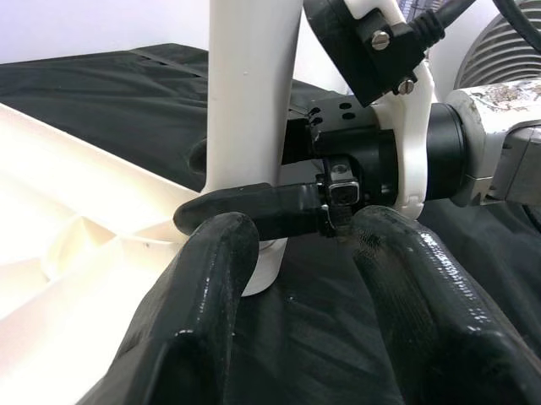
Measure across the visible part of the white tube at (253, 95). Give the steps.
Actual span: about 3.3 cm
Endpoints: (209, 94), (288, 97)
Span in the image = sqrt((288 - 209)^2 + (97 - 94)^2) = 79 px
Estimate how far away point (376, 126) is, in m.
0.141
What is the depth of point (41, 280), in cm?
16.1
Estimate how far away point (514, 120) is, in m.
0.136
